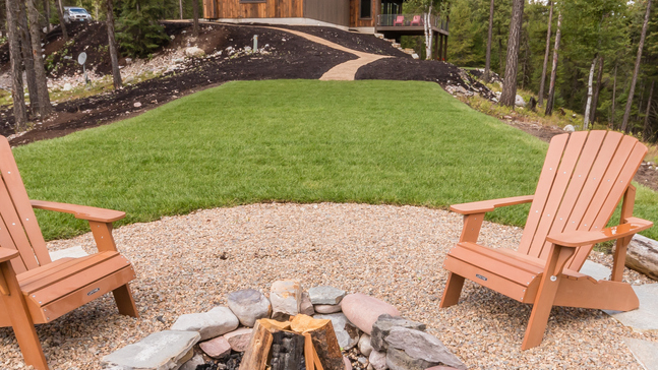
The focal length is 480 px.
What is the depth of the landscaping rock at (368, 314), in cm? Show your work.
Edges: (347, 293), (397, 316)
Actual size ~ 32.2 cm
Apparent size = sqrt((397 - 347)**2 + (316 - 293)**2) = 55 px
Distance from the camera = focal length * actual size / apparent size = 480 * 32.2 / 55 = 281.0 cm
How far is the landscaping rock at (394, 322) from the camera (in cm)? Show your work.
Edges: (374, 348), (424, 323)
Actual size ~ 30.1 cm
Apparent size = sqrt((424 - 374)**2 + (348 - 323)**2) = 56 px
Distance from the camera = focal length * actual size / apparent size = 480 * 30.1 / 56 = 258.0 cm
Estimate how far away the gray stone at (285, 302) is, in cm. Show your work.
Edges: (285, 280), (285, 320)
Actual size ~ 23.5 cm
Apparent size = 320 - 280 = 40 px
Distance from the camera = focal length * actual size / apparent size = 480 * 23.5 / 40 = 282.0 cm
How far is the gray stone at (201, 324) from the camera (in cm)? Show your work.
Edges: (172, 330), (234, 314)
Actual size ~ 35.4 cm
Apparent size = sqrt((234 - 172)**2 + (330 - 314)**2) = 64 px
Distance from the camera = focal length * actual size / apparent size = 480 * 35.4 / 64 = 265.5 cm
